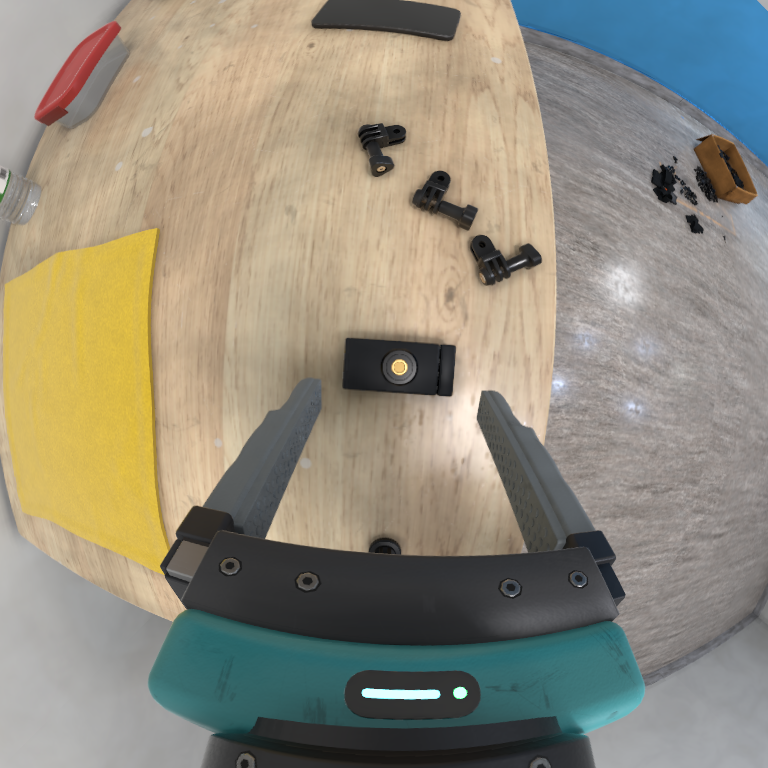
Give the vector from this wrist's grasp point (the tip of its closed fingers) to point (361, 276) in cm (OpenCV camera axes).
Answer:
(-2.4, -8.2, 5.4)

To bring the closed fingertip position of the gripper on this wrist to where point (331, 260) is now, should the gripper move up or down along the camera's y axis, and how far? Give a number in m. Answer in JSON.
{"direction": "up", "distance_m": 0.095}

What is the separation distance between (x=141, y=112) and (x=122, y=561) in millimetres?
501

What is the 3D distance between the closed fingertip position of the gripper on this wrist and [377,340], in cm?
4.7

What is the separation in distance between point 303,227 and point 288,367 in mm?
103

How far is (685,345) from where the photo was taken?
1.071 metres

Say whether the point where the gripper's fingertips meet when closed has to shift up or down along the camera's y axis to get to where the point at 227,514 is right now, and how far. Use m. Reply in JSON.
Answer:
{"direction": "down", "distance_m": 0.025}

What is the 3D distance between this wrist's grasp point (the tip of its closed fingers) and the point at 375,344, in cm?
4.5

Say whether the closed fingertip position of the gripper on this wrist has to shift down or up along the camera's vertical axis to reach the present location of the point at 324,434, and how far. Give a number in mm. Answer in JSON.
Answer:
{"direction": "down", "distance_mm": 28}

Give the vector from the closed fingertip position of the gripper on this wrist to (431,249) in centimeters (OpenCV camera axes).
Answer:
(2.5, -10.3, 5.1)

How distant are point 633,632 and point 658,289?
1.962 m

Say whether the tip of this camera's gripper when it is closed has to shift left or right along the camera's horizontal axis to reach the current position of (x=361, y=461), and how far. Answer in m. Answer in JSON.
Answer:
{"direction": "left", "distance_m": 0.025}

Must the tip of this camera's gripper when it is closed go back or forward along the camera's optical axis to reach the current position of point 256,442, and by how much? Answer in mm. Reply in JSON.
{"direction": "back", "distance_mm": 61}

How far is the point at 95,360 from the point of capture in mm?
226

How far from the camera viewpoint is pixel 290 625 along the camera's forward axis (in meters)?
0.042

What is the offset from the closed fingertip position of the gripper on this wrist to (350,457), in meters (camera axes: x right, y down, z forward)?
(-0.032, 0.044, 0.063)

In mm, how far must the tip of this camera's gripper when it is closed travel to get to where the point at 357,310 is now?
85

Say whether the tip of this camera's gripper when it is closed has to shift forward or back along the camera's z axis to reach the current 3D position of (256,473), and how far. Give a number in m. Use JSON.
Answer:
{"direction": "back", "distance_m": 0.076}

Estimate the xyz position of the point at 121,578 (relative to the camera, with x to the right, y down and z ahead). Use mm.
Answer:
(-302, 224, 250)

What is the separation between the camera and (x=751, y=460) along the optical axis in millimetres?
1105
